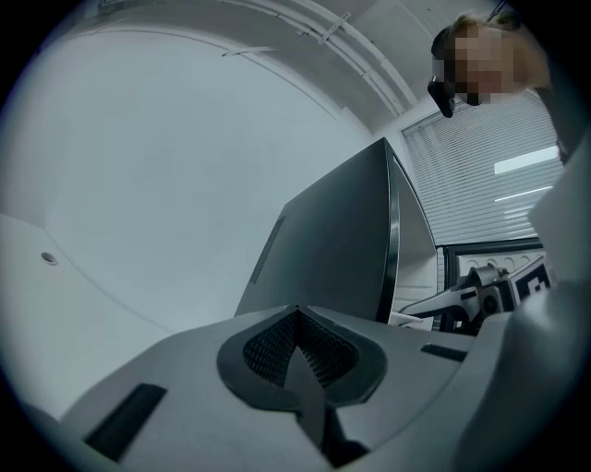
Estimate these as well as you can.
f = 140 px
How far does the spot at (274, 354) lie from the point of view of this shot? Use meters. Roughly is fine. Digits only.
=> 0.07
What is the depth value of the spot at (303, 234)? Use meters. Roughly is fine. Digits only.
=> 0.24
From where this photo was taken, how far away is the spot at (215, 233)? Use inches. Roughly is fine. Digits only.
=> 14
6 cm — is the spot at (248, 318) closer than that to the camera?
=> no
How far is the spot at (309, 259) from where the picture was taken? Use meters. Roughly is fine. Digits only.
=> 0.18
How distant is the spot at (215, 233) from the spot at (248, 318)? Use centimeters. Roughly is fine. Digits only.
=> 33
